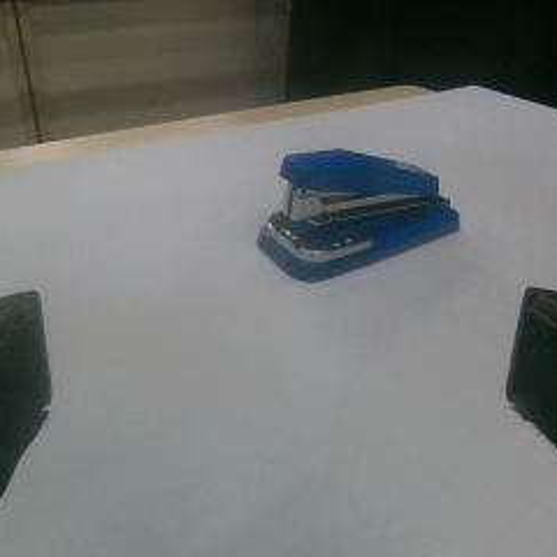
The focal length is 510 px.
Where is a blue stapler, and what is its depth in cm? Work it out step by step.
Location: (365, 210)
Endpoints: (262, 233), (428, 174)
Size in the image = sqrt((428 - 262)^2 + (233 - 174)^2) = 176 px
Actual size ≈ 11.0 cm
Distance = focal length * actual size / size in the image = 510 * 11.0 / 176 = 31.9 cm
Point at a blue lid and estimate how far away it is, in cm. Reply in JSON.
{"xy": [321, 170], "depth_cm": 26.9}
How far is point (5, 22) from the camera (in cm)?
128.4
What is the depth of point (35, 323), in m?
0.084
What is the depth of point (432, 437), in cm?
19.9
